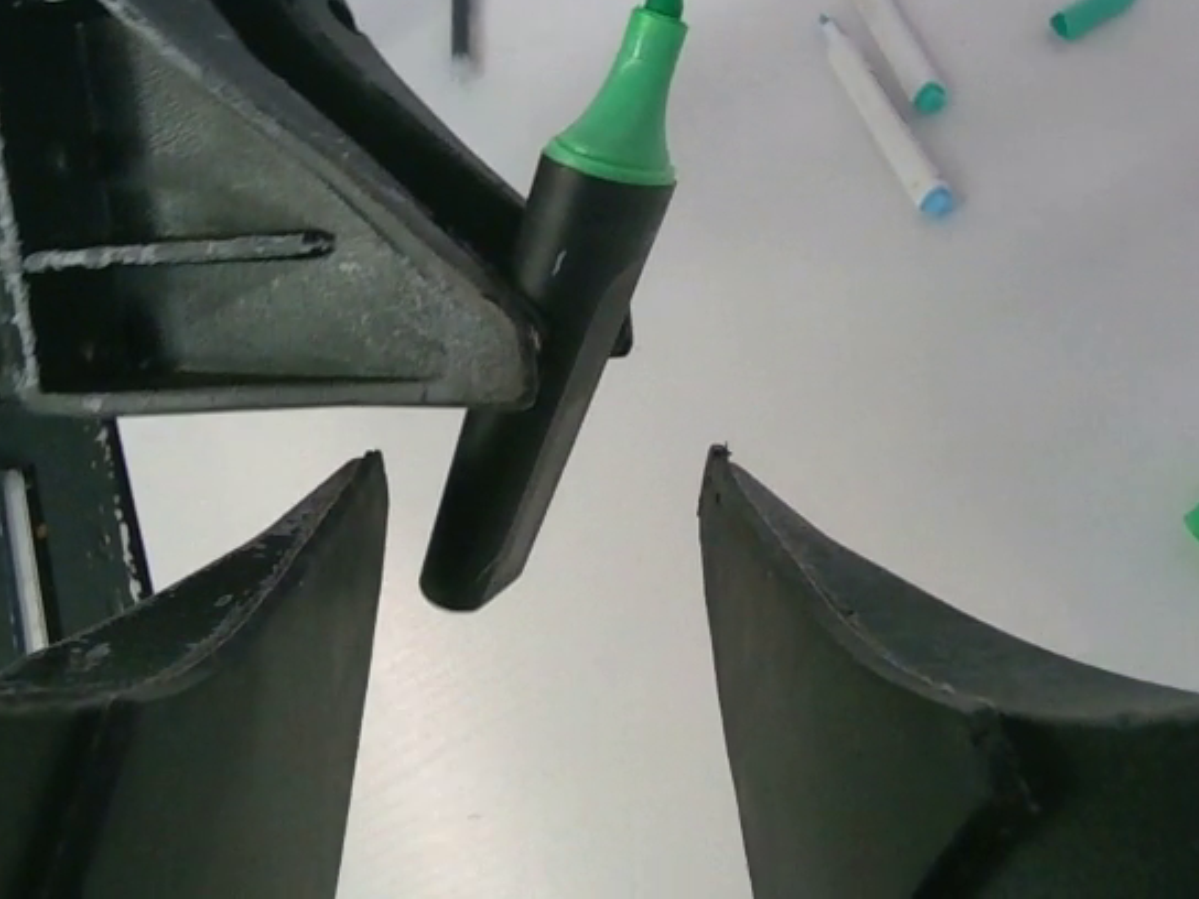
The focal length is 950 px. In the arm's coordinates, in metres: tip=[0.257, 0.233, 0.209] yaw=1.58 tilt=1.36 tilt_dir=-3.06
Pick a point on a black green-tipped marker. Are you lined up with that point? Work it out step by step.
Black green-tipped marker: pixel (602, 192)
Spot straight below the gripper: (544, 477)
Offset right in the image ≈ 0.020 m
Offset up in the image ≈ 0.023 m
Image right, in the arm's axes = (cos(yaw), sin(yaw)) = (cos(1.58), sin(1.58)) = (-0.009, 1.000)
Image up, in the arm's axes = (-sin(yaw), cos(yaw)) = (-1.000, -0.009)
Move = offset right * image right + offset up * image up = 0.020 * (-0.009, 1.000) + 0.023 * (-1.000, -0.009) = (-0.023, 0.020) m
Target = tip + move = (0.257, 0.233) + (-0.023, 0.020) = (0.234, 0.253) m
Length of the move = sqrt((-0.023)^2 + 0.020^2) = 0.030 m
Lined up (within 0.02 m)? 0.030 >= 0.02, so no
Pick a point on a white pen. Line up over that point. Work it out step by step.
White pen: pixel (900, 148)
Spot straight below the gripper: (544, 477)
Offset right in the image ≈ 0.083 m
Offset up in the image ≈ 0.188 m
Image right, in the arm's axes = (cos(yaw), sin(yaw)) = (cos(1.58), sin(1.58)) = (-0.009, 1.000)
Image up, in the arm's axes = (-sin(yaw), cos(yaw)) = (-1.000, -0.009)
Move = offset right * image right + offset up * image up = 0.083 * (-0.009, 1.000) + 0.188 * (-1.000, -0.009) = (-0.189, 0.081) m
Target = tip + move = (0.257, 0.233) + (-0.189, 0.081) = (0.068, 0.314) m
Length of the move = sqrt((-0.189)^2 + 0.081^2) = 0.206 m
Lined up to begin with (within 0.02 m)? 0.206 >= 0.02, so no
